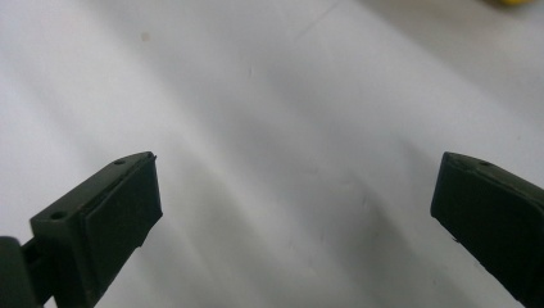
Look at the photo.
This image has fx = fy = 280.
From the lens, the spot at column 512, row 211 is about 65 mm away.
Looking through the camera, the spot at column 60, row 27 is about 142 mm away.
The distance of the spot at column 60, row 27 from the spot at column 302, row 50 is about 124 mm.
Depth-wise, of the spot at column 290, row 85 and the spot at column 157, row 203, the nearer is the spot at column 157, row 203.
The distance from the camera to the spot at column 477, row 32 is 139 mm.
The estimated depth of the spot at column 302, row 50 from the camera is 136 mm.
